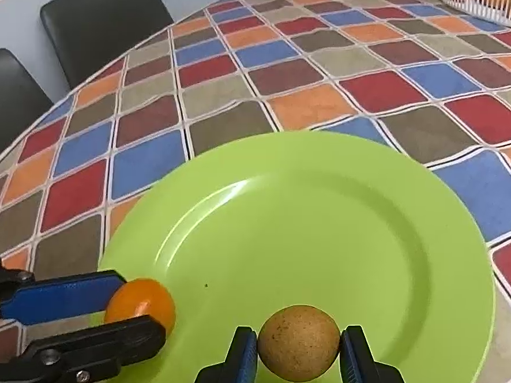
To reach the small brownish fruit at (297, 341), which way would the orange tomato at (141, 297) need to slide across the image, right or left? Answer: Right.
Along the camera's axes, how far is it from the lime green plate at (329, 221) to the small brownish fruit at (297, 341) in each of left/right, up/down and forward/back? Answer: Left: 1.9 cm; down: 4.3 cm; back: 10.2 cm.
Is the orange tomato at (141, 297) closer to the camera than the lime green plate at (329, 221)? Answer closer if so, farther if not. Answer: Closer.
